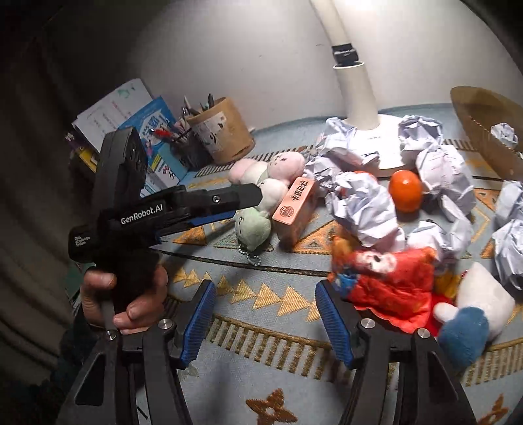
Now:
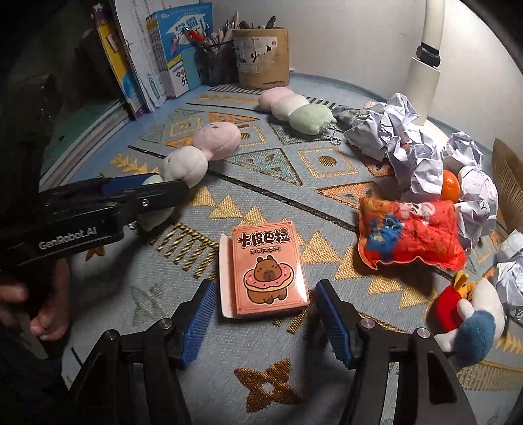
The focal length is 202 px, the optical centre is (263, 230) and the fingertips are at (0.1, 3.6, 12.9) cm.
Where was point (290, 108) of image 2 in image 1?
[254, 177]
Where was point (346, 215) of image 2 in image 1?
[312, 264]
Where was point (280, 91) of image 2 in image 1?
[244, 163]
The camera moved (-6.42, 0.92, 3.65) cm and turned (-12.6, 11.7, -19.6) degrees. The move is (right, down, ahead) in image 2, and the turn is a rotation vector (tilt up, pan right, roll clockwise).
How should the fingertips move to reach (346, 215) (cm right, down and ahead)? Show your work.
Match in image 1: (312, 264)
Lens distortion: small
Without the rotation = (312, 264) rotated by (12.6, -11.7, 19.6) degrees = (264, 227)
Parallax in x = 264 - 346 = -82 px
Pixels from centre = 264 - 263 = 1 px
Depth = (focal length * move right - pixels from centre * move ahead) / parallax = (202 * (-6.42) - 1 * 3.65) / (-82) = (-1296.84 - 3.65) / (-82) = -1300.49 / (-82) = 15.9 cm
Right of the camera ~ 7.0 cm
Down from the camera ~ -1.2 cm
Offset = (right, down, depth) - fingertips = (7.0, -1.2, 15.9) - (0.1, 3.6, 12.9) = (6.9, -4.8, 3.0) cm
If I closed now, would that point be between the fingertips? no
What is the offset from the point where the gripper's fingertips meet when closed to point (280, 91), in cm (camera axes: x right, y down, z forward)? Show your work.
Match in image 1: (244, 163)
Lens distortion: too large to triangulate
Depth ~ 21.8 cm
Right of the camera ~ 2.3 cm
Down from the camera ~ -18.2 cm
Offset = (right, down, depth) - fingertips = (2.3, -18.2, 21.8) - (0.1, 3.6, 12.9) = (2.2, -21.8, 8.9) cm
If I closed now, would that point be between the fingertips? no
